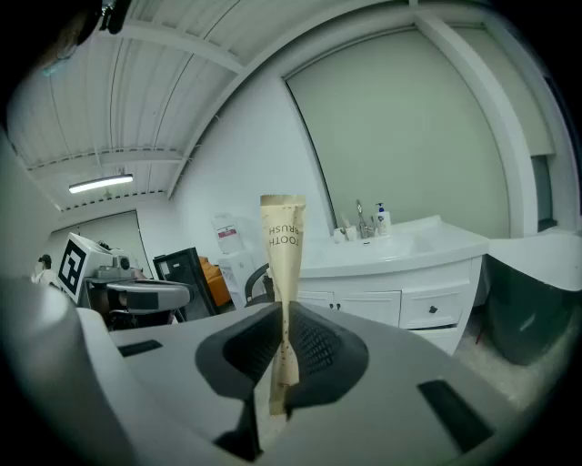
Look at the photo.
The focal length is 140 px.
* **shallower of the flat tan paper toothbrush packet at pixel column 282, row 264 and the spot at pixel column 215, row 262:** The flat tan paper toothbrush packet at pixel column 282, row 264
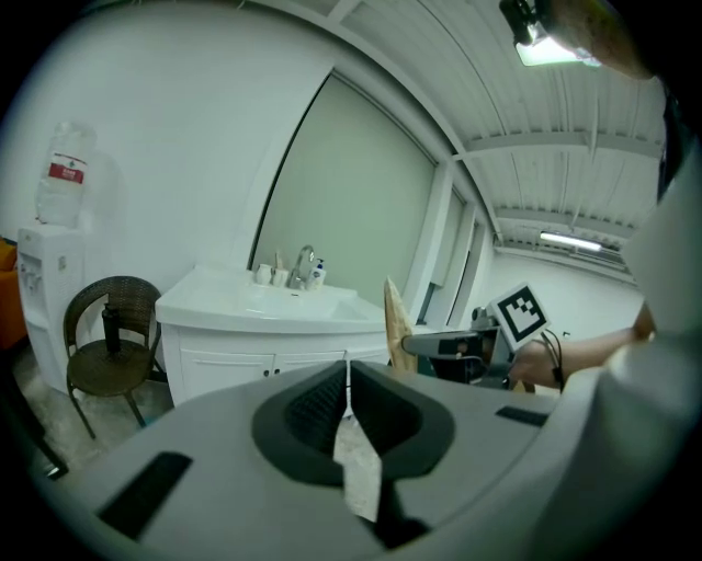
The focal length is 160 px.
* **shallower of the spot at pixel column 452, row 175 and the packet at pixel column 394, row 323:** The packet at pixel column 394, row 323
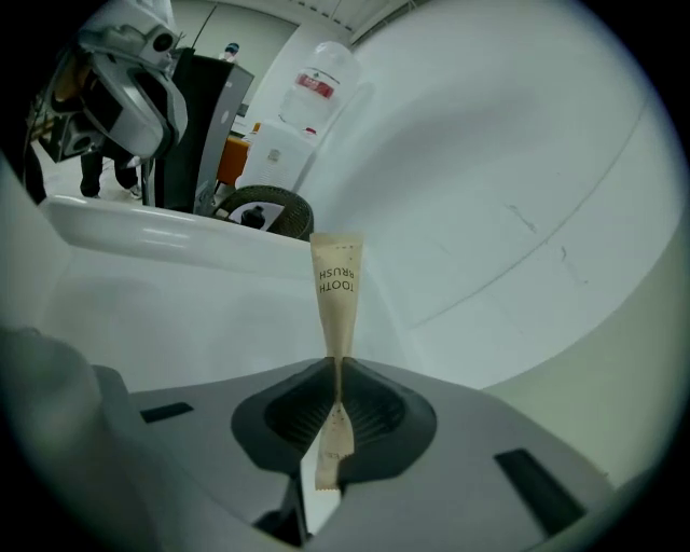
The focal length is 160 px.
* **shallower of the tan paper toothbrush packet at pixel column 336, row 286 and the spot at pixel column 471, row 214:** The tan paper toothbrush packet at pixel column 336, row 286
